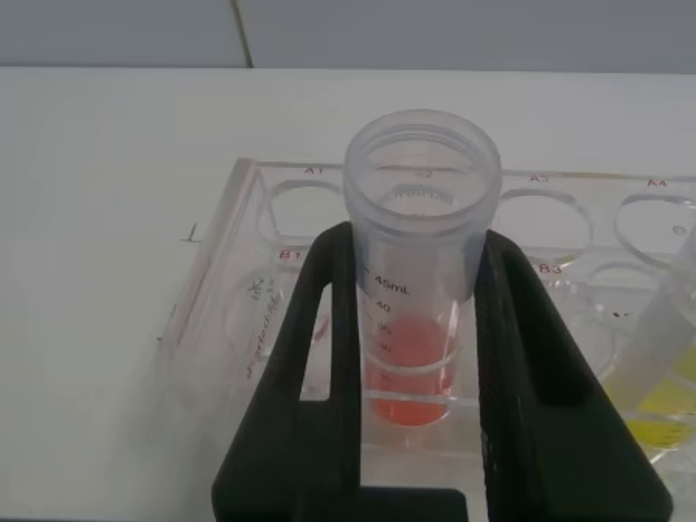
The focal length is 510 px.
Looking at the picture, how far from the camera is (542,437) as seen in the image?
0.072m

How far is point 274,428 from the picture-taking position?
0.252 ft

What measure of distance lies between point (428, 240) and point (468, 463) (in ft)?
0.345

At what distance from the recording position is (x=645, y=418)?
0.136 m

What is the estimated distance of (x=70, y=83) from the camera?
35.2cm

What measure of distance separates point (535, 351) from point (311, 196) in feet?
0.625

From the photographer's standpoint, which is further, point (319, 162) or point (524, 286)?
point (319, 162)

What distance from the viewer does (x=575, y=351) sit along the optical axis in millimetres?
85

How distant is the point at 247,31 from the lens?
1.078ft

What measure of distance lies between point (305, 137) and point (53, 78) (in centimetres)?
19.8

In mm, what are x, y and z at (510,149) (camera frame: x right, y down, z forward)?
(90, -61, 275)

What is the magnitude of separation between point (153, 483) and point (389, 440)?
85mm

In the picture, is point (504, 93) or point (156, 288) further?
point (504, 93)

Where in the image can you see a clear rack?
[229,292]

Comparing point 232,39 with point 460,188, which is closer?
point 460,188

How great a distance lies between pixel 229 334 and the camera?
21.6 centimetres

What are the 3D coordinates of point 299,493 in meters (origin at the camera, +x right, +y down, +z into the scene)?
(-0.006, 0.031, 0.067)

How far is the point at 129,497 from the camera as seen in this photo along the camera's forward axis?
0.178 m
